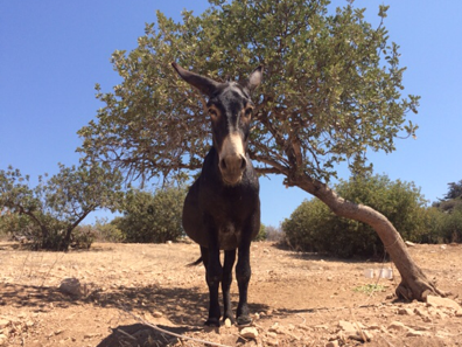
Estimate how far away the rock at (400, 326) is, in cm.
345.7
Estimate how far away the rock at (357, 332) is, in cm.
319.1
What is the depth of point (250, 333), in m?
3.25
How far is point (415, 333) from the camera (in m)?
3.17
